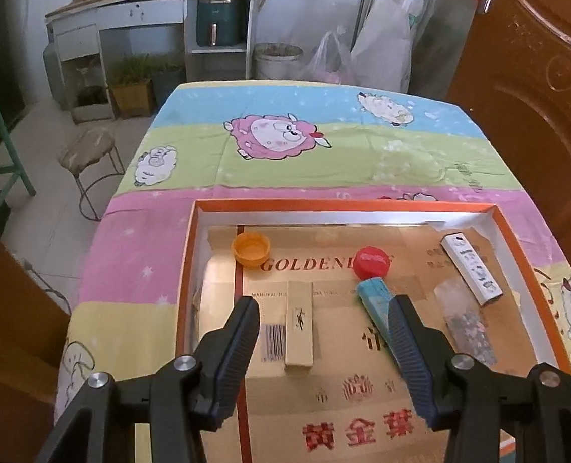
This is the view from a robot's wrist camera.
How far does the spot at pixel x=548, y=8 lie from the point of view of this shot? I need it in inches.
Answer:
It's roughly 14.6 inches from the lens.
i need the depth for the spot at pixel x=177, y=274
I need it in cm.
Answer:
Depth: 24.2 centimetres.
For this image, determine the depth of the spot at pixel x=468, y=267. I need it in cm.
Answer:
About 24.0 centimetres.
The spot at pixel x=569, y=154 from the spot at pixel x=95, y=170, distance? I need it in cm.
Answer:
I'd say 175.9 centimetres.
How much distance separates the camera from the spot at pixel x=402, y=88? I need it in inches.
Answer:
48.8 inches from the camera.
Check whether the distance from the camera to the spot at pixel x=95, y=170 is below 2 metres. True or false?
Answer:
True
